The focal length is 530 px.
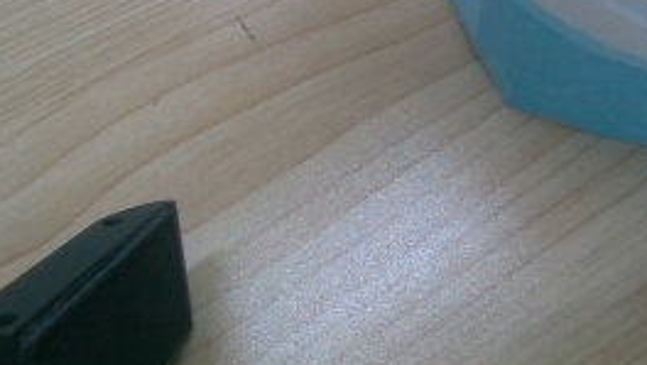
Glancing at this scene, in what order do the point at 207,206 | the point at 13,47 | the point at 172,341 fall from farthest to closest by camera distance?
the point at 13,47 > the point at 207,206 > the point at 172,341

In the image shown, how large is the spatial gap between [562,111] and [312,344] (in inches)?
2.93

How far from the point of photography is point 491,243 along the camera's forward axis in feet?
0.345

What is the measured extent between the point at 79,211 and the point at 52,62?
4.2 centimetres

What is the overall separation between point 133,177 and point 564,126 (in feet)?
0.316

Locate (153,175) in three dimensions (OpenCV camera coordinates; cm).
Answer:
(-3.7, -0.1, 12.2)

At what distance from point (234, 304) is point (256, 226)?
0.017 m

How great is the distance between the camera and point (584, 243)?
0.336 ft

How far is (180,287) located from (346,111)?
5.5 centimetres

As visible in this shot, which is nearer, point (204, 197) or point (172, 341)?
point (172, 341)

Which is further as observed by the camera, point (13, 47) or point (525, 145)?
point (13, 47)

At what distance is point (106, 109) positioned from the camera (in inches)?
5.16

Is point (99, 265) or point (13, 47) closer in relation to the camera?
point (99, 265)

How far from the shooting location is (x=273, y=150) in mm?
121

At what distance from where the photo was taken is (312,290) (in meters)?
0.106

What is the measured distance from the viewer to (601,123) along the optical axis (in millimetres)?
113

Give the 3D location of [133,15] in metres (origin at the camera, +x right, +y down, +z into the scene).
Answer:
(-0.047, -0.042, 0.143)

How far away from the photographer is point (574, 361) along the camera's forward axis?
0.093 metres

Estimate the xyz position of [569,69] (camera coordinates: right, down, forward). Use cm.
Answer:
(5.6, -2.6, 11.5)

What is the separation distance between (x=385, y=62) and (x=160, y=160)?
0.056 m

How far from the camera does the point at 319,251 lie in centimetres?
10.9

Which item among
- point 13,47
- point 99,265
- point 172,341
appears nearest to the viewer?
point 99,265

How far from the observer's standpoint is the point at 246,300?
0.351ft
